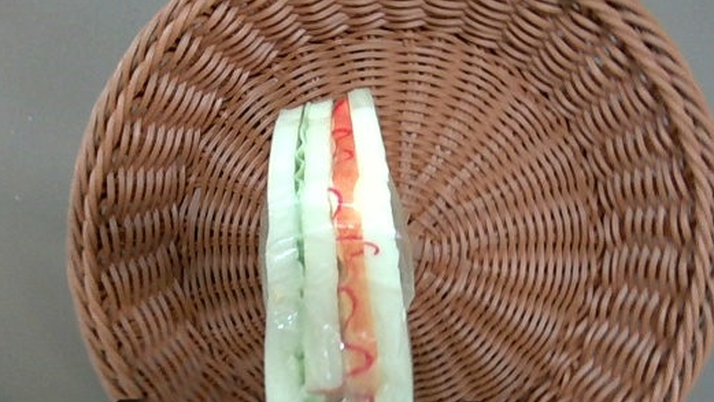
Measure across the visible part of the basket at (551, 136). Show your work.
Actual size: about 29.0 cm
Edge pixels: (87, 343), (706, 108)
Apparent size = sqrt((706 - 87)^2 + (343 - 108)^2) = 662 px
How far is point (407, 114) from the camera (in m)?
0.265
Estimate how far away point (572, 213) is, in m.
0.270
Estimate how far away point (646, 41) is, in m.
0.216
